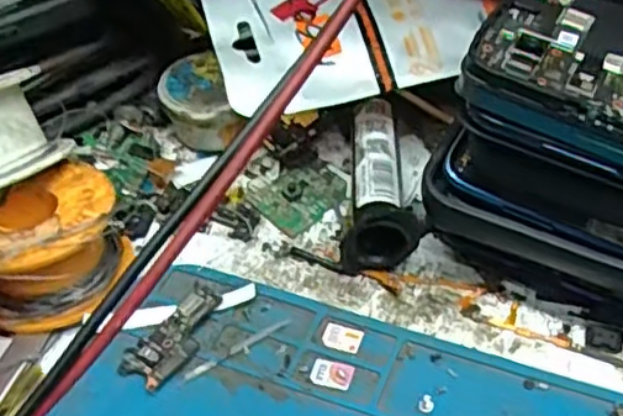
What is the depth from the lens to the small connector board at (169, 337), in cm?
24.3
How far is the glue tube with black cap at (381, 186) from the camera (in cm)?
27.8
